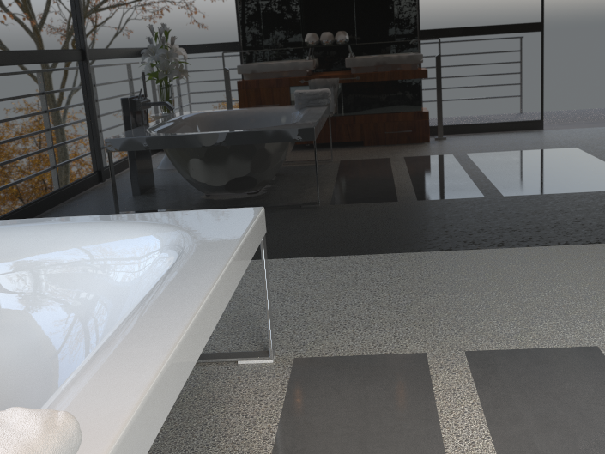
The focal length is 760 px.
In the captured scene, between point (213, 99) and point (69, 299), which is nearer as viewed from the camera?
point (69, 299)

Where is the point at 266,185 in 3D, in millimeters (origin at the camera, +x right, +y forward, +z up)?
(-170, 3616, 195)

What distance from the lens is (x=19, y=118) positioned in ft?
11.9

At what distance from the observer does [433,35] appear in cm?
339

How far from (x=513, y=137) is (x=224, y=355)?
5.78 feet

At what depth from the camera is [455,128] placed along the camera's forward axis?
11.4 ft

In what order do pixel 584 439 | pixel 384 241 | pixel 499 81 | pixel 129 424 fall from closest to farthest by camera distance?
1. pixel 129 424
2. pixel 584 439
3. pixel 499 81
4. pixel 384 241

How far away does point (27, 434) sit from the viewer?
767mm

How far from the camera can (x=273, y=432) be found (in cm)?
202

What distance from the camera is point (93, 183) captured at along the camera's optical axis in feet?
12.1

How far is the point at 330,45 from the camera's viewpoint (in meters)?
3.44

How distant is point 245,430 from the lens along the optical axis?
205 centimetres

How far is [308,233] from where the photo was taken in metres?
3.65

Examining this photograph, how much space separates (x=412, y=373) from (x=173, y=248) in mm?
823

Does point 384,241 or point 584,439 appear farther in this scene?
point 384,241

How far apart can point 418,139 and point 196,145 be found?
1.04m

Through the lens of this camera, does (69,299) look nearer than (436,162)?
Yes

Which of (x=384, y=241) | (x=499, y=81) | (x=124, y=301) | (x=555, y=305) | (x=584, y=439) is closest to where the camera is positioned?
(x=584, y=439)

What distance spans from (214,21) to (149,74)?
39 cm

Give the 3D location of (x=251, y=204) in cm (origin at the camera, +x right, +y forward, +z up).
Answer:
(-24, 364, 11)

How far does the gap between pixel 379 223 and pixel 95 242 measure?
5.37ft

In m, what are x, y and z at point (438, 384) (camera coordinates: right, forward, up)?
(0.40, 2.22, -0.46)

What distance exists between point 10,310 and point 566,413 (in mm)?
1636
